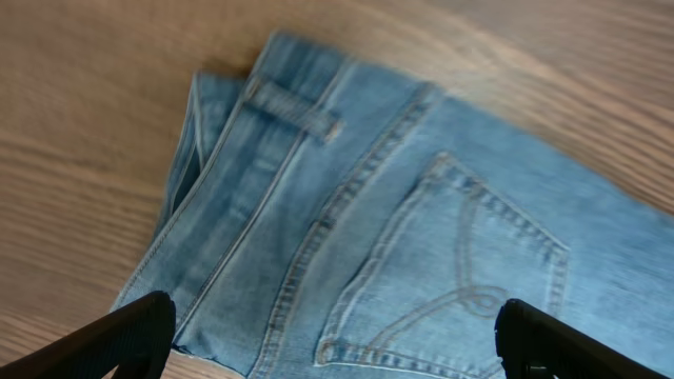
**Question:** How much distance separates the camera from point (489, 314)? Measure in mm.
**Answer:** Roughly 215 mm.

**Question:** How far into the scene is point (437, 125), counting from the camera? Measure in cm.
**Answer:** Roughly 19.9 cm.

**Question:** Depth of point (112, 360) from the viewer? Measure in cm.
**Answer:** Roughly 7.1 cm.

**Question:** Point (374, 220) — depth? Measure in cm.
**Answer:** Roughly 20.1 cm.

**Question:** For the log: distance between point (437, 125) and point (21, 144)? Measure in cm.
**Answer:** Roughly 25.2 cm.

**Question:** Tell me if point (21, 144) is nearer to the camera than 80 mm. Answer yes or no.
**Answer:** No.

